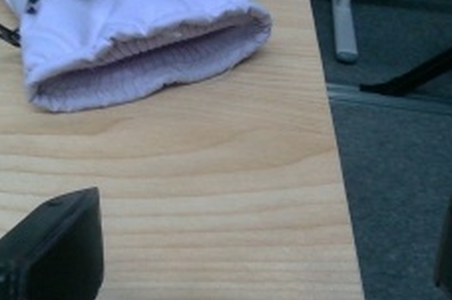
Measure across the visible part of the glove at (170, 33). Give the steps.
Physical size ≈ 11.5 cm
Edges: (18, 33), (269, 33)
Apparent size = 269 − 18 = 251 px
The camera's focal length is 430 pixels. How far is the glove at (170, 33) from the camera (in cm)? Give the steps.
Depth = focal length × physical size / apparent size = 430 × 11.5 / 251 = 19.7 cm
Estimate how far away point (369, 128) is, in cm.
119.4
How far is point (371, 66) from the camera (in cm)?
141.1
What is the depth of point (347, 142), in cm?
114.9
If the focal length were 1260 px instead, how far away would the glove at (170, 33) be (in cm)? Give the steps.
Depth = focal length × physical size / apparent size = 1260 × 11.5 / 251 = 57.7 cm
